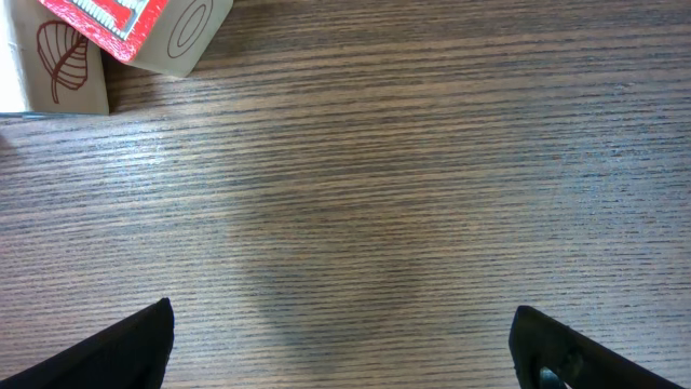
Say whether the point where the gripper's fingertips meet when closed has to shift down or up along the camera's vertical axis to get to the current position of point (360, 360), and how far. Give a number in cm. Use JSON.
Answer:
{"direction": "down", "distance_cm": 2.8}

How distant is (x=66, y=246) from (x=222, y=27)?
0.09 m

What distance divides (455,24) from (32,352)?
0.19 m

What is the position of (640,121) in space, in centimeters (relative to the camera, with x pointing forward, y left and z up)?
(11.3, -9.7, 2.3)

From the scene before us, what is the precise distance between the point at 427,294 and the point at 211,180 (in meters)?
0.09

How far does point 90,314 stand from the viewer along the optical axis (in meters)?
0.13

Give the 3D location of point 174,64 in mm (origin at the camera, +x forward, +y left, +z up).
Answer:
(97, 47, 36)

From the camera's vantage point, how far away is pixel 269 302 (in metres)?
0.13

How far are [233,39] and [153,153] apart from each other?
0.149 feet

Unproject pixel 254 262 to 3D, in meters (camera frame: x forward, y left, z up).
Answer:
(0.123, 0.031, -0.024)

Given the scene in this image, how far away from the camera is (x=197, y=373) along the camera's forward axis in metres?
0.13

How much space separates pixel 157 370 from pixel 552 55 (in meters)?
0.14

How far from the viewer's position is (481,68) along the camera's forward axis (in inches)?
4.31

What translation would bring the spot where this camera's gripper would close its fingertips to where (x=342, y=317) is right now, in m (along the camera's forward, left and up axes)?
(0.032, 0.000, -0.010)

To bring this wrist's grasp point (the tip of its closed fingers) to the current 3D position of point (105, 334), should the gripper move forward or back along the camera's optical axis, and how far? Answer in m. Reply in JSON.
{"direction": "back", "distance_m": 0.023}

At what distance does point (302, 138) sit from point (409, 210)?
0.04 m

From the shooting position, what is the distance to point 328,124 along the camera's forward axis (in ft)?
0.37

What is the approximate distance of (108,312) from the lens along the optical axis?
5.00 inches

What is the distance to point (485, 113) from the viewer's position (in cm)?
11.2

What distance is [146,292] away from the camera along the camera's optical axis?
12.5cm

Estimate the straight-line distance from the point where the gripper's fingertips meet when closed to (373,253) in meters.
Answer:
0.03

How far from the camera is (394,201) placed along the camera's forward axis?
0.388 ft
